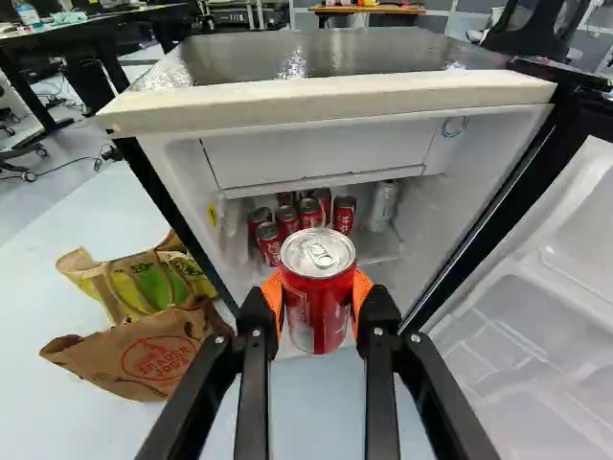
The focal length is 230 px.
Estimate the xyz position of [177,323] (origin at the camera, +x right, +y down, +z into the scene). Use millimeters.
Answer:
(-354, 214, 583)

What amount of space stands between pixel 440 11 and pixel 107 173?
335.9 cm

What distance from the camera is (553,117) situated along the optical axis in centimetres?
23.7

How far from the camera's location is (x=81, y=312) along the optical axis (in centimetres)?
89.3

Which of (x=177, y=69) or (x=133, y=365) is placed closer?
(x=177, y=69)

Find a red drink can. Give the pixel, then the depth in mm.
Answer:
(318, 312), 169 mm

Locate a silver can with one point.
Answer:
(383, 206)

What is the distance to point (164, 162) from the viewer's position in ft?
0.71

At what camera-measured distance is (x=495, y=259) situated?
320 mm

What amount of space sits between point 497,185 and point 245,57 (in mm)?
369

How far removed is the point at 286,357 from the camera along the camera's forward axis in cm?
76.8

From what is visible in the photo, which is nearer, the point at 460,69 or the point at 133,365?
the point at 460,69

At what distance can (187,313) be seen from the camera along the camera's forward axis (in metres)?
0.57

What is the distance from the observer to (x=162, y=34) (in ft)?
5.36

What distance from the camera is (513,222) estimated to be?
30.8 cm

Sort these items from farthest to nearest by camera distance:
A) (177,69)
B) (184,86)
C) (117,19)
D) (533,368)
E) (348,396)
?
(117,19), (348,396), (533,368), (177,69), (184,86)

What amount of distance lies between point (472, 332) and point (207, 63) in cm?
56.3

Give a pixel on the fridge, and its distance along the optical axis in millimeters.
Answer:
(335, 102), 201 millimeters

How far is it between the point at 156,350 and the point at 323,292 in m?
0.67

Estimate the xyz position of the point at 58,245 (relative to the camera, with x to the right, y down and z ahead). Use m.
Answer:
(-1.316, 0.029, 1.133)
